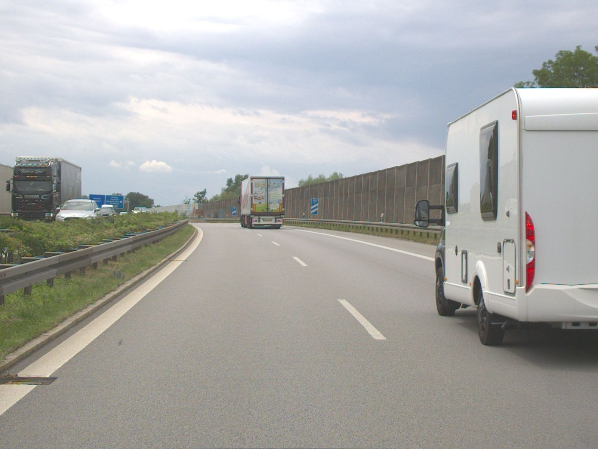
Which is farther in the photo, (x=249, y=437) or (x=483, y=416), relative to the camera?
(x=483, y=416)

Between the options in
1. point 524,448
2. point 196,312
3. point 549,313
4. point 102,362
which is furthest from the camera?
point 196,312

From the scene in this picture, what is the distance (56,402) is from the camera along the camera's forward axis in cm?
973

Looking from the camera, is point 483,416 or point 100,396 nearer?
point 483,416

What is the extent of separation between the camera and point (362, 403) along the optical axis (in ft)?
32.3

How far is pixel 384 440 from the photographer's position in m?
8.29

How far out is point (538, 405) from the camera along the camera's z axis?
9.75 meters

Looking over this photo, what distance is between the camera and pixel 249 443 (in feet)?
27.1

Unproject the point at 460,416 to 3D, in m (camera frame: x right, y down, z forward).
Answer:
(1.17, 1.38, 9.28)

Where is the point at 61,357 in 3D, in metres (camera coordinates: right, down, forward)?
(-2.34, 1.30, 12.56)

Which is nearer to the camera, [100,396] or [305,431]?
[305,431]

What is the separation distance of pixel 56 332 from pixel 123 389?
3.94 meters

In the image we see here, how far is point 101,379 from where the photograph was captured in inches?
435

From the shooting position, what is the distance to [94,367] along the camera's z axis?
11834 mm

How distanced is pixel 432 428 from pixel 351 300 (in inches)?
444

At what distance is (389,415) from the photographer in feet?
30.3

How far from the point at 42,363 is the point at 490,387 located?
4188 millimetres

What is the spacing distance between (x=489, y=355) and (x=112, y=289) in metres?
8.95

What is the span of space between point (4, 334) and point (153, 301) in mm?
6806

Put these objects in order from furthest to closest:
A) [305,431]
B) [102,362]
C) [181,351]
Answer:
[181,351], [102,362], [305,431]

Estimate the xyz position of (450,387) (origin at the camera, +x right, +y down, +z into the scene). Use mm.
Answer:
(1267, 1347, 10702)

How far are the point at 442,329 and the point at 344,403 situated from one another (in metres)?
5.95

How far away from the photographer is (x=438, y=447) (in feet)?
26.6
